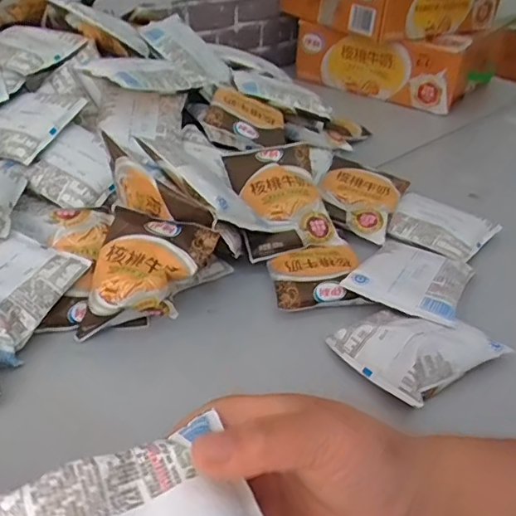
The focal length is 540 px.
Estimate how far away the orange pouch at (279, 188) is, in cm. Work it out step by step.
Endpoints: (276, 146), (304, 246)
Real span ≈ 10.8 cm
Apparent span = √((304 − 276)² + (246 − 146)²) = 104 px
Depth = focal length × real span ÷ apparent span = 540 × 10.8 ÷ 104 = 56.1 cm
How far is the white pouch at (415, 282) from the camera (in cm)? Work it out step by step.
Endpoints: (341, 281), (454, 320)
Real span ≈ 11.3 cm
Apparent span = √((454 − 341)² + (320 − 281)²) = 120 px
Depth = focal length × real span ÷ apparent span = 540 × 11.3 ÷ 120 = 50.9 cm
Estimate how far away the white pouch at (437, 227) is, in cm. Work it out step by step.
Endpoints: (394, 211), (484, 244)
Real span ≈ 10.8 cm
Apparent span = √((484 − 394)² + (244 − 211)²) = 96 px
Depth = focal length × real span ÷ apparent span = 540 × 10.8 ÷ 96 = 60.8 cm
